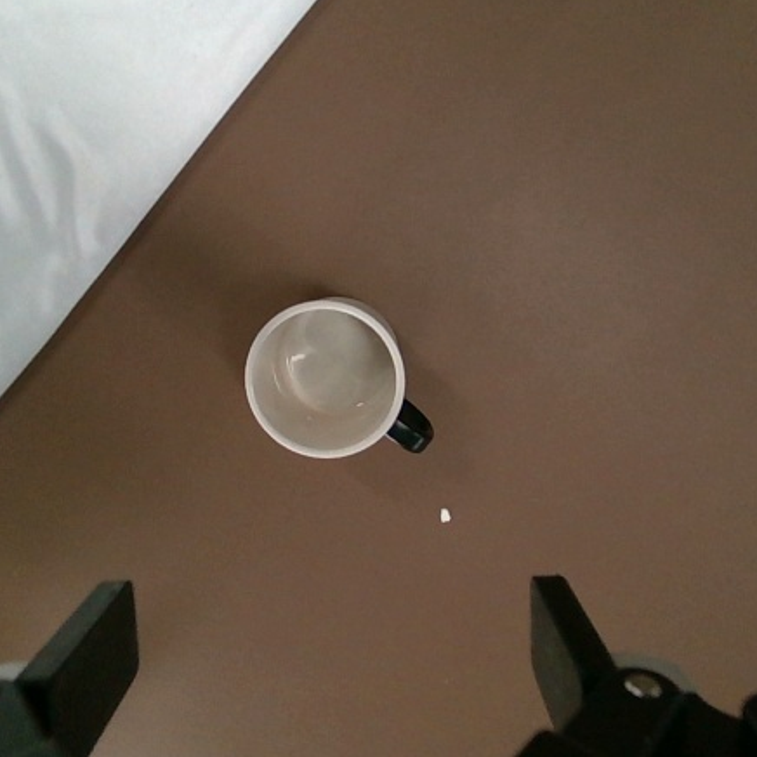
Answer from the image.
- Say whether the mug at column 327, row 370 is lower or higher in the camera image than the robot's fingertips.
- Higher
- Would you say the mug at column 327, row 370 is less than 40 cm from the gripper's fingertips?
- Yes
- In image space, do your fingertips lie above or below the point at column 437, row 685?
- Above
